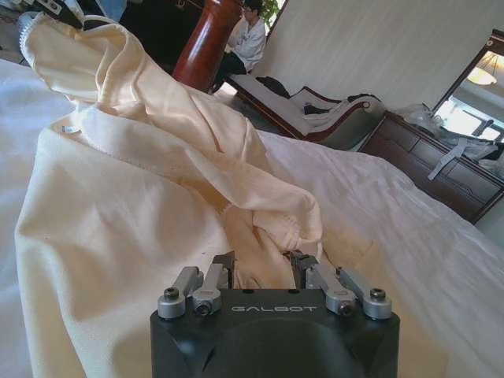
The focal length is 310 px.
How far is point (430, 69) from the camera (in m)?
3.05
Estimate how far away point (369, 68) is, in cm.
342.3
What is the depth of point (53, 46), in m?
0.33
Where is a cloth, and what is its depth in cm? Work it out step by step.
Pixel: (247, 43)
Edges: (235, 53), (265, 33)
Apparent span = √((265 − 235)² + (53 − 33)²) = 36 px
Real span ≈ 40.9 cm
Depth = focal length × real span ÷ apparent span = 310 × 40.9 ÷ 36 = 352.2 cm
